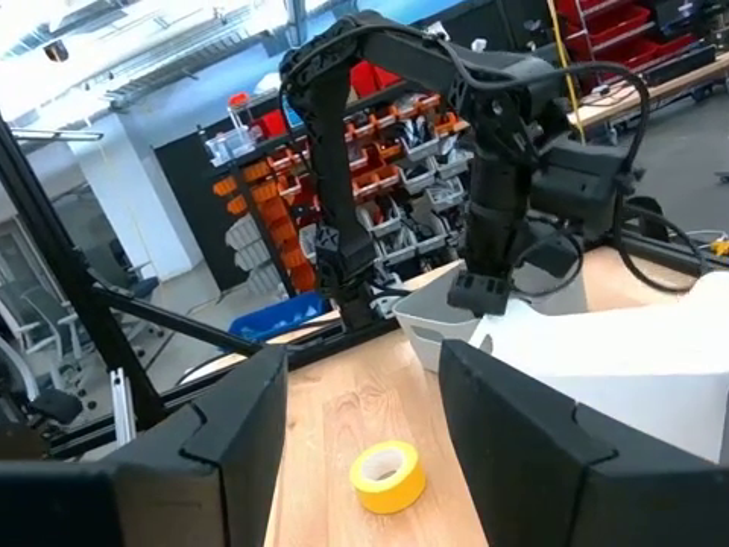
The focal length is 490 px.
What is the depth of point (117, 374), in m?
0.73
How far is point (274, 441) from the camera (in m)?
0.09
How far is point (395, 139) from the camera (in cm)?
226.4
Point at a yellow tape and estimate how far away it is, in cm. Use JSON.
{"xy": [385, 471], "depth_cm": 43.5}
